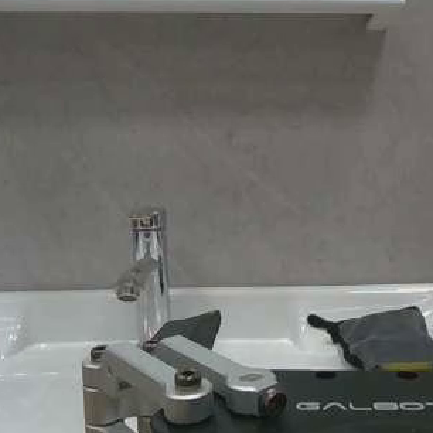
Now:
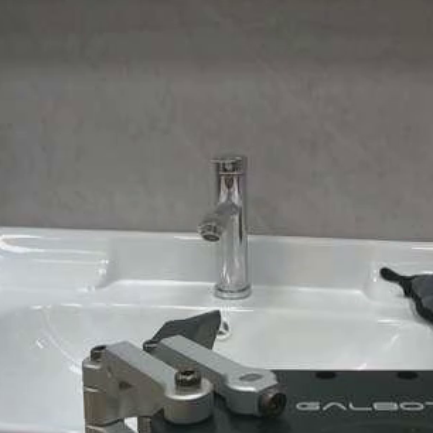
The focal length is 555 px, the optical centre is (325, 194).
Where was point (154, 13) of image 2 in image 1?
[64, 64]
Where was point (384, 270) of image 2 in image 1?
[311, 317]
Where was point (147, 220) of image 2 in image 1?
[62, 278]
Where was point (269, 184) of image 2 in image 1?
[191, 235]
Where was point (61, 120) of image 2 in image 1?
out of view
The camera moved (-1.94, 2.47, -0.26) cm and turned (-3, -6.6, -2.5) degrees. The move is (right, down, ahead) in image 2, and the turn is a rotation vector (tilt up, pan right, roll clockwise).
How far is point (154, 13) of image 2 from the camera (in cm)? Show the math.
Same point in image 1: (64, 64)
Lens distortion: small
Corrected for the turn = (64, 64) rotated by (3, 6.6, 2.5) degrees = (142, 30)
Disparity in y = 30 - 13 = 17 px
Pixels from centre = 30 - 194 = -164 px
Depth = (focal length * move down - pixels from centre * move ahead) / disparity = (555 * 2.47 - (-164) * (-0.26)) / 17 = (1370.85 - 42.64) / 17 = 1328.21 / 17 = 78.1 cm
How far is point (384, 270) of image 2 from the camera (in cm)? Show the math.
Same point in image 1: (311, 317)
Lens distortion: small
Corrected for the turn = (311, 317) rotated by (3, 6.6, 2.5) degrees = (370, 288)
Disparity in y = 288 - 270 = 18 px
Pixels from centre = 288 - 194 = 94 px
Depth = (focal length * move down - pixels from centre * move ahead) / disparity = (555 * 2.47 - 94 * (-0.26)) / 18 = (1370.85 - (-24.44)) / 18 = 1395.29 / 18 = 77.5 cm
